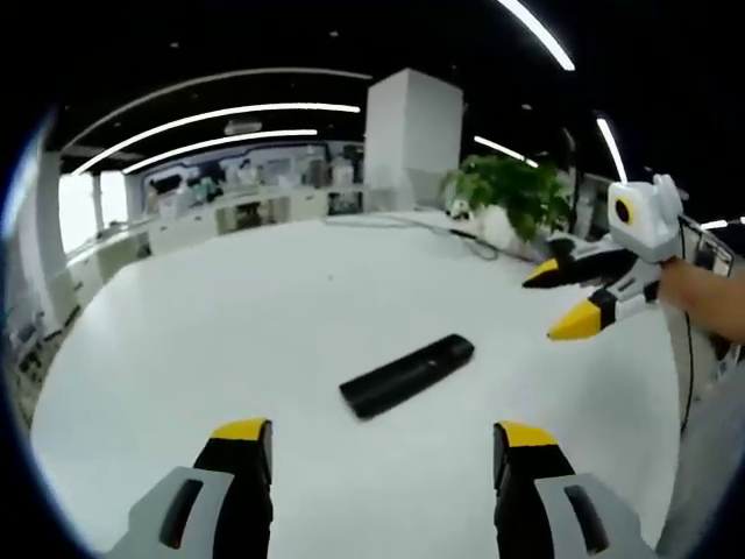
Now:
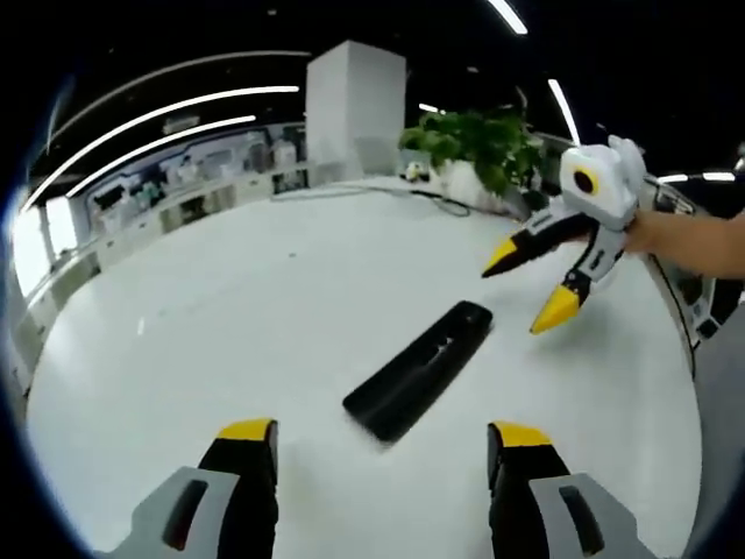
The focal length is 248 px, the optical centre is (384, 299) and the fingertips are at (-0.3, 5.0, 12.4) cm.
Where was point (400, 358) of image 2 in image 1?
[388, 367]
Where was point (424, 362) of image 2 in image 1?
[405, 373]
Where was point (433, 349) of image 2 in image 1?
[415, 366]
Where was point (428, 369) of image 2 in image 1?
[407, 379]
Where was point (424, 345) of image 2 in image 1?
[409, 362]
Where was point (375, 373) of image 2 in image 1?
[367, 372]
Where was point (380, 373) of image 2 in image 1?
[370, 374]
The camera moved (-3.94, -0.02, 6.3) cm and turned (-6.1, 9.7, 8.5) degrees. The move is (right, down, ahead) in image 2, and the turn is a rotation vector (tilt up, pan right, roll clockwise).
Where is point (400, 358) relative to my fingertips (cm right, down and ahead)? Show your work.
In image 1: (388, 367)
Lens distortion: small
Corrected for the turn = (388, 367) rotated by (6.1, -9.7, -8.5) degrees = (354, 342)
Parallax in x = 354 - 400 = -46 px
Pixels from centre = 354 - 384 = -30 px
Depth = (focal length × move right - pixels from centre × move ahead) / parallax = (248 × (-3.94) - (-30) × 6.3) / (-46) = (-977.12 - (-189)) / (-46) = -788.12 / (-46) = 17.1 cm
Right of the camera = (x - centre x) × depth / focal length = (400 - 384) × 17.1 / 248 = 1.1 cm
Down from the camera = (y - centre y) × depth / focal length = (358 - 299) × 17.1 / 248 = 4.1 cm
Offset = (right, down, depth) - fingertips = (1.1, 4.1, 17.1) - (-0.3, 5.0, 12.4) = (1.4, -0.9, 4.7) cm
If I closed now, would that point be between the fingertips? no
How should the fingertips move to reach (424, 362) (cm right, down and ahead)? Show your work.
In image 1: (405, 373)
Lens distortion: small
Corrected for the turn = (405, 373) rotated by (6.1, -9.7, -8.5) degrees = (372, 344)
Parallax in x = 372 - 424 = -52 px
Pixels from centre = 372 - 384 = -12 px
Depth = (focal length × move right - pixels from centre × move ahead) / parallax = (248 × (-3.94) - (-12) × 6.3) / (-52) = (-977.12 - (-75.6)) / (-52) = -901.52 / (-52) = 17.3 cm
Right of the camera = (x - centre x) × depth / focal length = (424 - 384) × 17.3 / 248 = 2.8 cm
Down from the camera = (y - centre y) × depth / focal length = (362 - 299) × 17.3 / 248 = 4.4 cm
Offset = (right, down, depth) - fingertips = (2.8, 4.4, 17.3) - (-0.3, 5.0, 12.4) = (3.1, -0.6, 4.9) cm
If I closed now, would that point be between the fingertips? no
